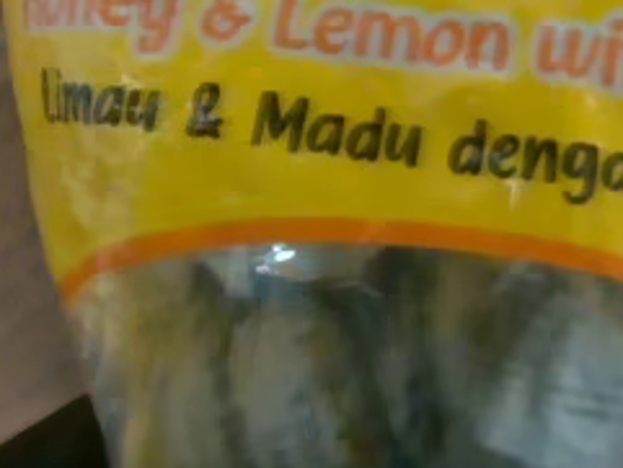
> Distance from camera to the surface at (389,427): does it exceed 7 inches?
no
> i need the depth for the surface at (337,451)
3.1 inches
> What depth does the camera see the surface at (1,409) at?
4.8 inches
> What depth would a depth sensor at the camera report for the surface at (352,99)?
2.9 inches
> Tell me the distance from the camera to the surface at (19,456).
3.4 inches
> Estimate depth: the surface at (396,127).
2.9 inches
